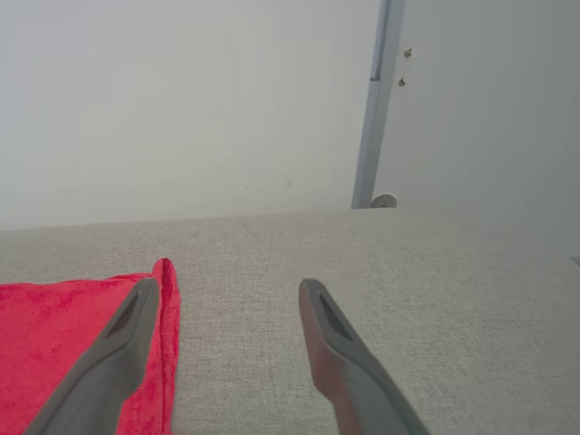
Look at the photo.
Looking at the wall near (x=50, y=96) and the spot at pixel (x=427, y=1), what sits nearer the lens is the wall near (x=50, y=96).
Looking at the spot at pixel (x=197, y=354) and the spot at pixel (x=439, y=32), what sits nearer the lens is the spot at pixel (x=197, y=354).
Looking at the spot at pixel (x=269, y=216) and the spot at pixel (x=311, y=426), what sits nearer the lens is the spot at pixel (x=311, y=426).
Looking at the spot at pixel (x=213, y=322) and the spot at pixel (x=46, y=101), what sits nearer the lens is the spot at pixel (x=213, y=322).
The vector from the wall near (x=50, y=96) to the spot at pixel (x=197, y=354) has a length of 424 mm.
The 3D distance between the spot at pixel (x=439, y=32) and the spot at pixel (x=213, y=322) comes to 500 mm.
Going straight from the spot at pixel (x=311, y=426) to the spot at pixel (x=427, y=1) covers 525 mm.
